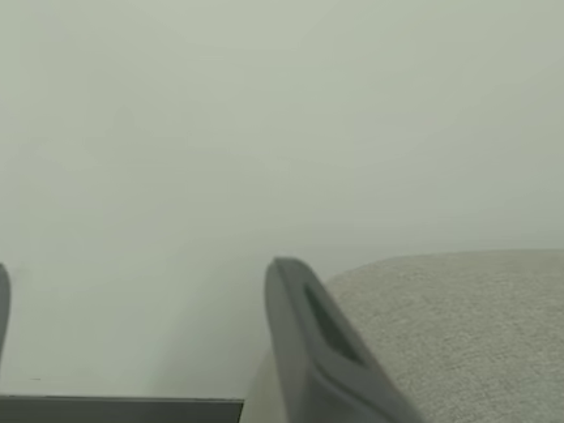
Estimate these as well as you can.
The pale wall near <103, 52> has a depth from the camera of 53.3 cm.
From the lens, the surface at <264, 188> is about 61.4 cm away.
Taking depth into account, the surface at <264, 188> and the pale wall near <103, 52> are 18.5 cm apart.
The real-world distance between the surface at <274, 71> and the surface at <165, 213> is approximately 15.4 cm.
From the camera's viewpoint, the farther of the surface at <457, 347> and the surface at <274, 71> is the surface at <274, 71>.
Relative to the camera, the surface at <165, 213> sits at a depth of 60.6 cm.
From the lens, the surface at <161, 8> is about 52.9 cm away.
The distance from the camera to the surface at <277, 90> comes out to 57.6 cm.
